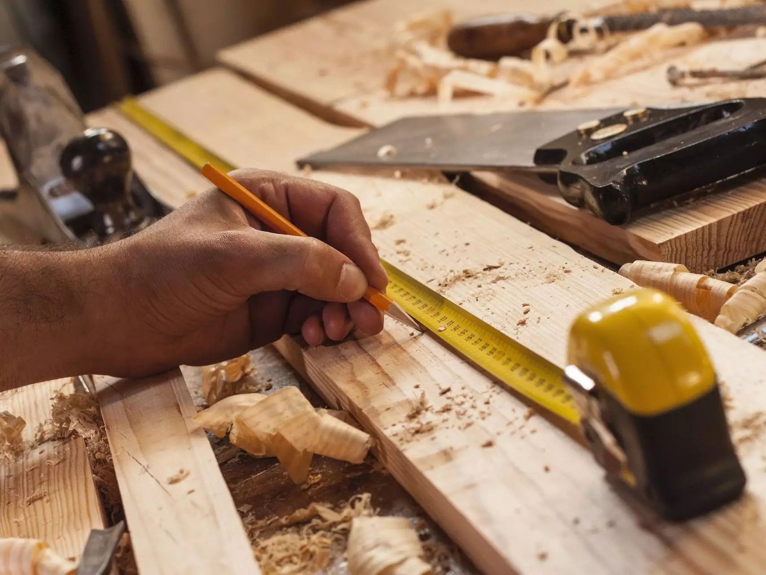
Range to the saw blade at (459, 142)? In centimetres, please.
About 89.3 cm from the camera.
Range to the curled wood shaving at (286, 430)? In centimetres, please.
About 63.9 cm from the camera.
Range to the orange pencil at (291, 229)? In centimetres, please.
About 72.0 cm from the camera.
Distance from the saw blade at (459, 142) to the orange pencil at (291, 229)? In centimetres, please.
About 21.9 cm.
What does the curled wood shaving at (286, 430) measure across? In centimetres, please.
Just about 4.7 cm.
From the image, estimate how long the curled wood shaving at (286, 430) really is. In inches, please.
It measures roughly 3.7 in.
